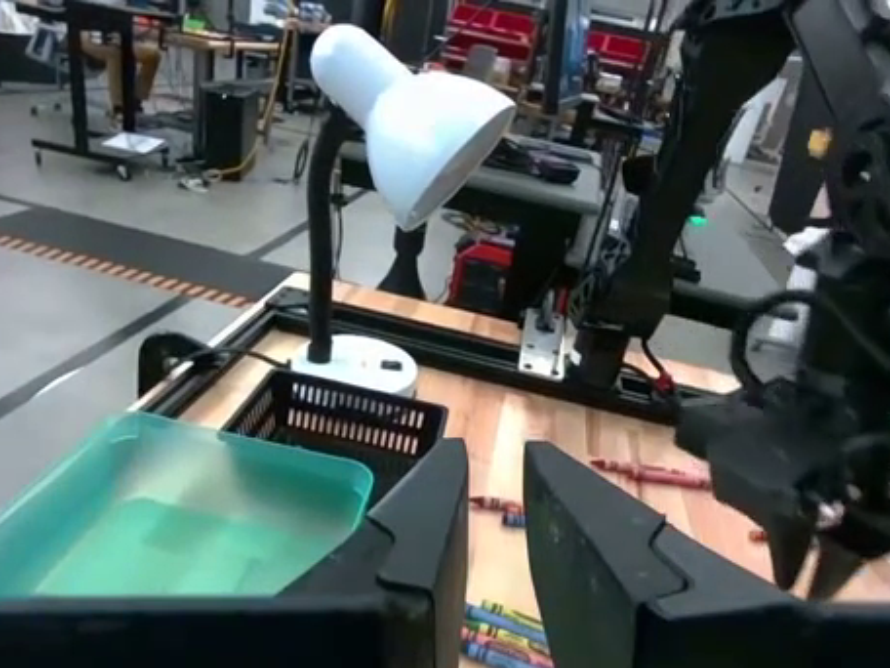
In a Cartesian frame with y pointing up over the image, would subtracting the y of the yellow-green crayon at pixel (494, 606) from the y of the white lamp at pixel (432, 118) give a negative or positive number?
Answer:
positive
If someone viewed this photo upside down, would the white lamp at pixel (432, 118) look higher than the yellow-green crayon at pixel (494, 606) to them?
Answer:
no
